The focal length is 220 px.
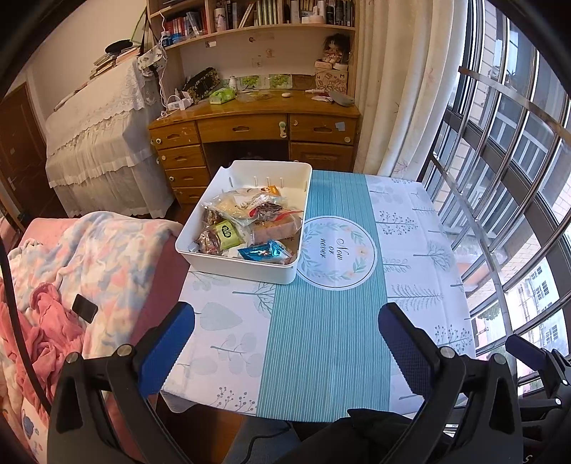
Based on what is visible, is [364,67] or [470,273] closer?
[470,273]

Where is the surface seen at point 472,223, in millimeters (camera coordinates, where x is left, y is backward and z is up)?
(-541, -456, 52)

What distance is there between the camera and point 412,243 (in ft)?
1.59

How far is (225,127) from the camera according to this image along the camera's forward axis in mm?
1007

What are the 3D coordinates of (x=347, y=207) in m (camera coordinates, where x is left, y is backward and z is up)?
(-0.172, -0.569, 0.094)

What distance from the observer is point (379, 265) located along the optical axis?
454 mm

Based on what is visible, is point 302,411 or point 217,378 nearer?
point 302,411

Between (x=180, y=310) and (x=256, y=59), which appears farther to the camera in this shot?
(x=256, y=59)

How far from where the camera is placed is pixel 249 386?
1.032 feet

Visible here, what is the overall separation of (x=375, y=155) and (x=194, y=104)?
3.773ft

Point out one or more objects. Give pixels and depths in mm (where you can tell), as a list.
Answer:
- wooden desk (250,132): 1024 mm
- white bin (238,265): 393 mm
- pink blanket (71,271)

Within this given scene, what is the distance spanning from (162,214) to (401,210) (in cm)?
150.9

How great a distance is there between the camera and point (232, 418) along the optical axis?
2.474 ft

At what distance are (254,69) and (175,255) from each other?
51.25 inches

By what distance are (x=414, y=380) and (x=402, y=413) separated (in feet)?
1.15

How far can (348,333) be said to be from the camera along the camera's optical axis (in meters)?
0.37

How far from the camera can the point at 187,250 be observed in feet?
1.44

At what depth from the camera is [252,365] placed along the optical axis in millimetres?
339
